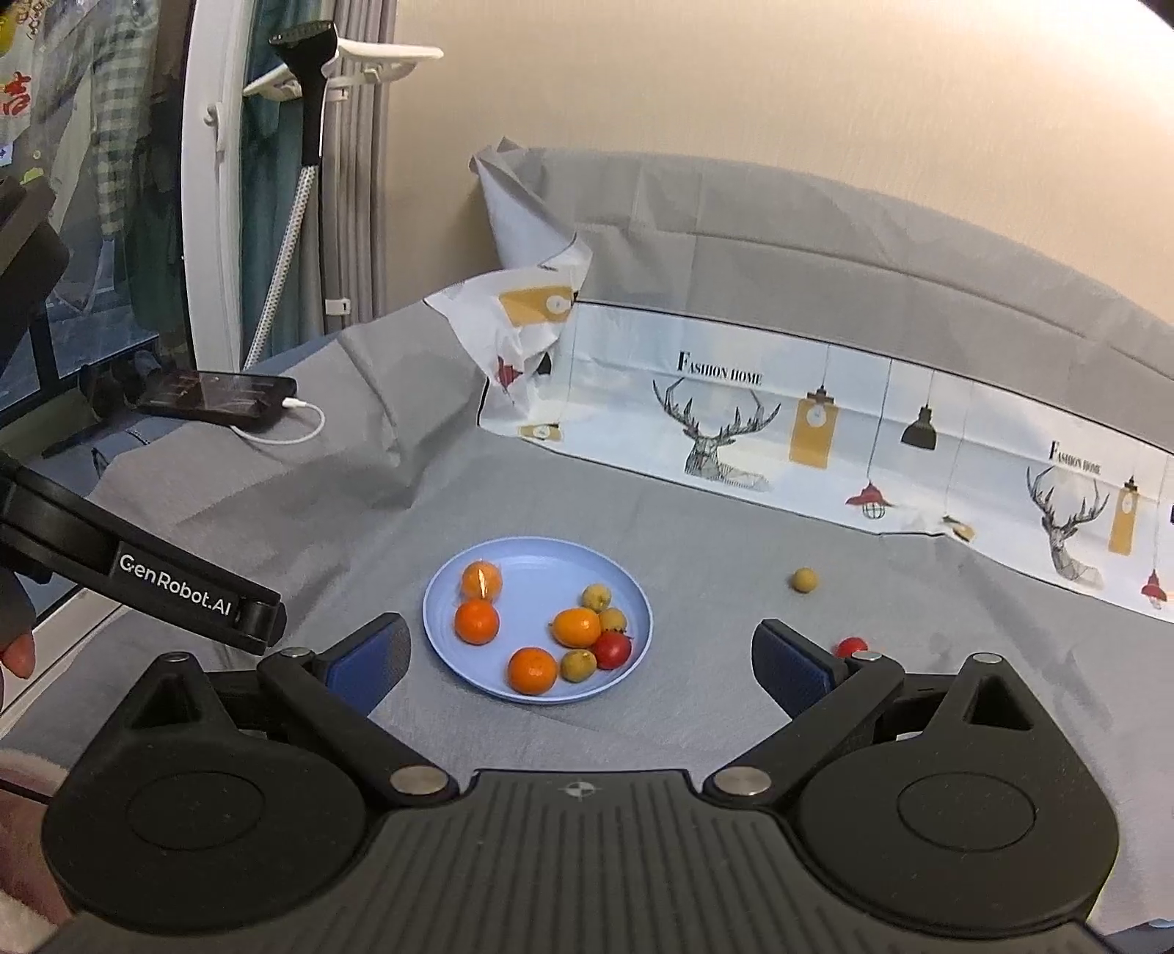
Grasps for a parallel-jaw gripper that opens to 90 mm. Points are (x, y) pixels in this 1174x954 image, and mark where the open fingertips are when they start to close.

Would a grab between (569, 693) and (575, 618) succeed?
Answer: No

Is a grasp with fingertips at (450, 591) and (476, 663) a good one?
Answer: No

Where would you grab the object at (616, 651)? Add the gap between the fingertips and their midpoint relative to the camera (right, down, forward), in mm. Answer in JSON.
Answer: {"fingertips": [[413, 618], [514, 632]], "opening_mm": 89, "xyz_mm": [-103, 113, 453]}

